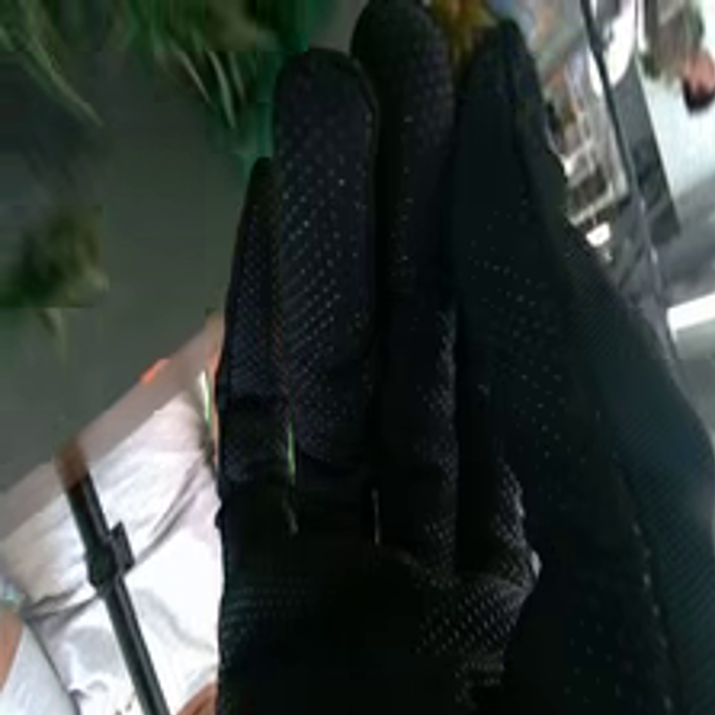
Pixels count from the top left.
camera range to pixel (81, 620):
24.7 in
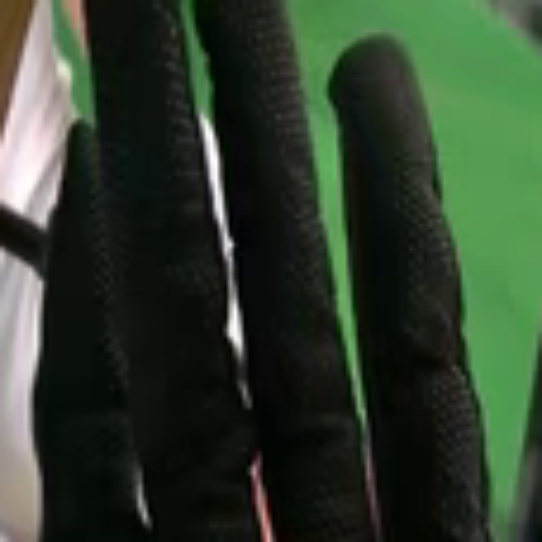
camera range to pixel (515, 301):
52.0 in
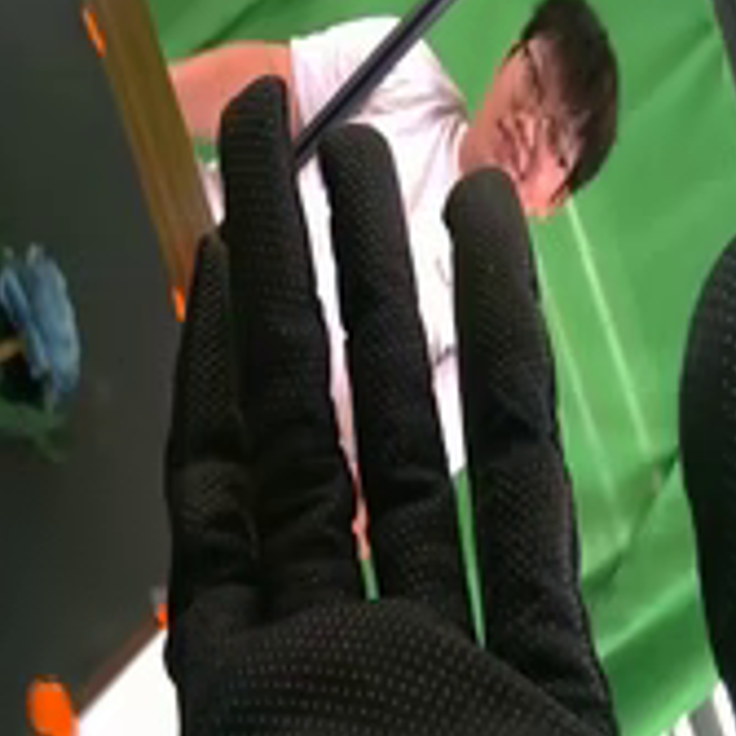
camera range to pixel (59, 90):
13.8 in
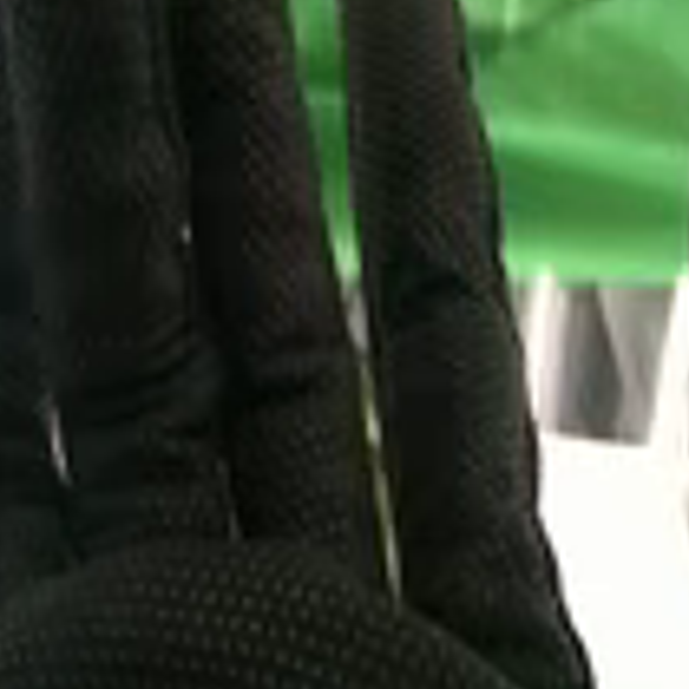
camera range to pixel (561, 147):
63.0 in
